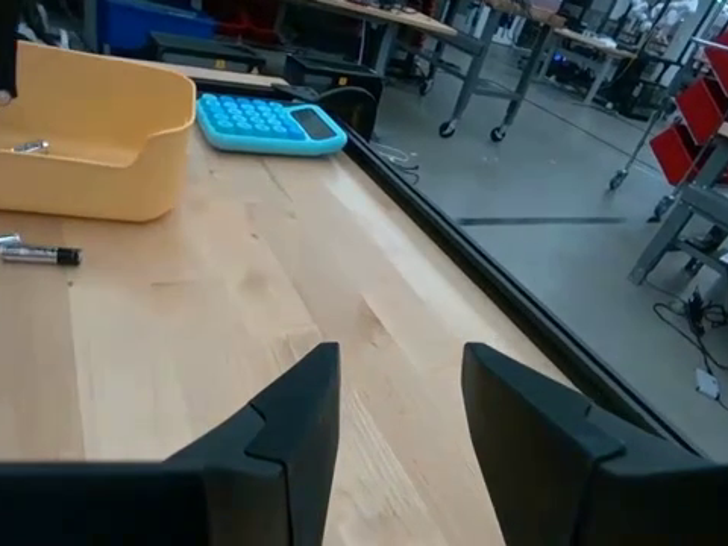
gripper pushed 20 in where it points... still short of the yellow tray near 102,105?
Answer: No
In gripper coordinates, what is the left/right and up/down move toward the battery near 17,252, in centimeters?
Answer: Left by 22.0 cm, down by 3.7 cm
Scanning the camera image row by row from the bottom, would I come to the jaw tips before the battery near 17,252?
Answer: Yes
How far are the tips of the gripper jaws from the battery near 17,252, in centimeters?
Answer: About 29.2 cm
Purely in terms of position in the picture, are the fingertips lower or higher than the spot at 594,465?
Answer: Higher
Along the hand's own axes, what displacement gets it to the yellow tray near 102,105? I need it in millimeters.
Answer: Left by 237 mm, up by 45 mm, forward by 360 mm
